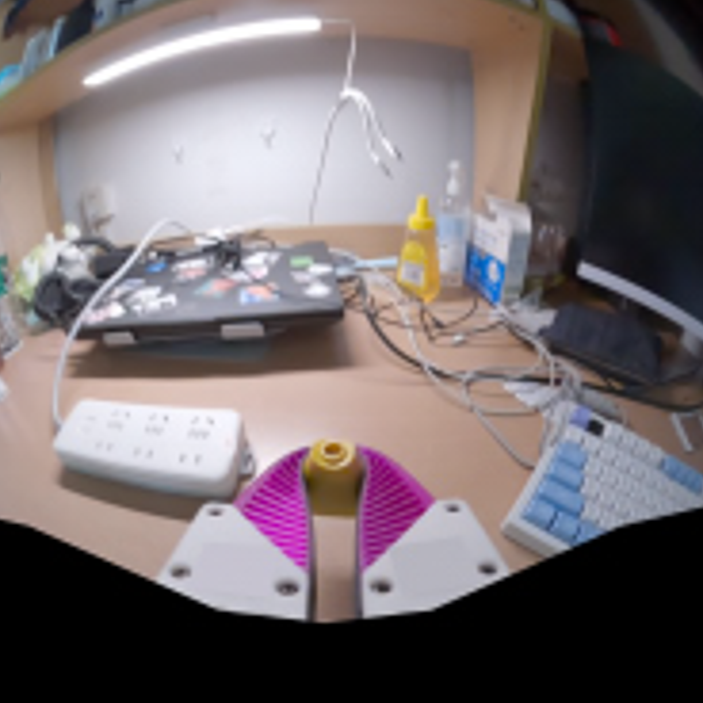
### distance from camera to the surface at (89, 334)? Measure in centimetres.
31 cm

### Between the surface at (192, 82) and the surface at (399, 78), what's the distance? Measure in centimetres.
46 cm

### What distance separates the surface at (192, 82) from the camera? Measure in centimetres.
48 cm

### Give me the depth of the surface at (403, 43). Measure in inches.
19 in

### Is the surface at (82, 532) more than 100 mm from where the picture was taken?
Yes

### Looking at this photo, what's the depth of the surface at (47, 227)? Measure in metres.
0.50 m

